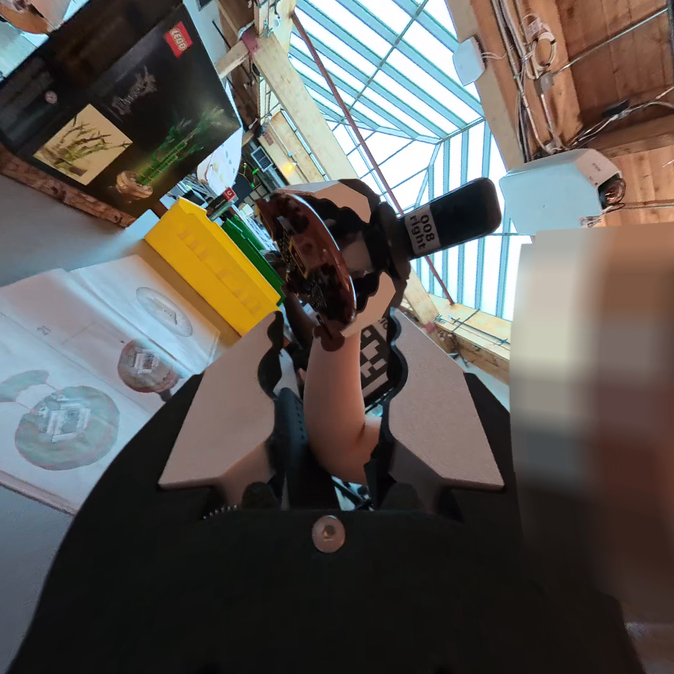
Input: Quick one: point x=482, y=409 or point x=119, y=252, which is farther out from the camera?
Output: point x=119, y=252
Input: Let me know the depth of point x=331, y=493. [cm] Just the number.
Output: 39.8
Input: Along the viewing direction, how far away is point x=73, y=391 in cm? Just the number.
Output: 20.0
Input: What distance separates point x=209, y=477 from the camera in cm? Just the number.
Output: 6.3
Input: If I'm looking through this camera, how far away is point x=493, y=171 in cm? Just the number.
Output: 488.7
